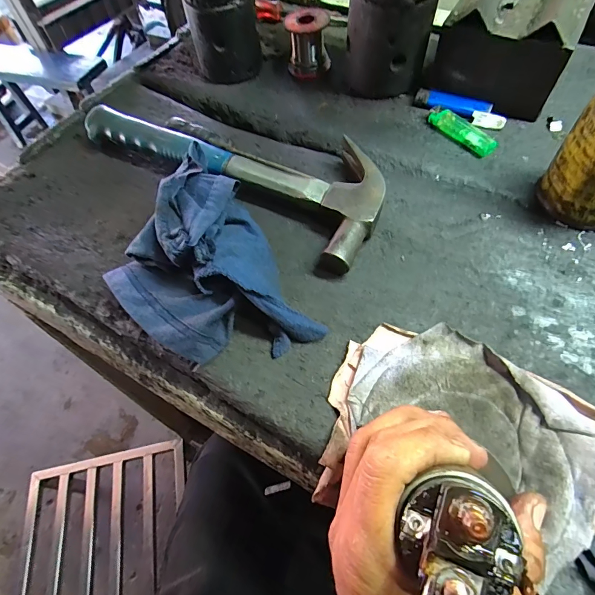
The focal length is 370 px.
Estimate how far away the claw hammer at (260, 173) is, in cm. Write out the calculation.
Edge pixels: (94, 106), (358, 252)
Physical size across the line of sight: about 31.0 cm
Size in the image = sqrt((358 - 94)^2 + (252 - 106)^2) = 302 px
Distance from the camera = focal length * physical size / size in the image = 370 * 31.0 / 302 = 38.0 cm
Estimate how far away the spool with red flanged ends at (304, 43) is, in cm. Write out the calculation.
Edge pixels: (305, 7), (307, 79)
Physical size across the line of sight: about 8.8 cm
Size in the image = sqrt((307 - 305)^2 + (79 - 7)^2) = 72 px
Distance from the camera = focal length * physical size / size in the image = 370 * 8.8 / 72 = 45.2 cm
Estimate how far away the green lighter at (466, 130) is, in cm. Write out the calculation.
Edge pixels: (430, 111), (493, 152)
Physical size across the line of sight: about 7.7 cm
Size in the image = sqrt((493 - 430)^2 + (152 - 111)^2) = 75 px
Distance from the camera = focal length * physical size / size in the image = 370 * 7.7 / 75 = 38.0 cm
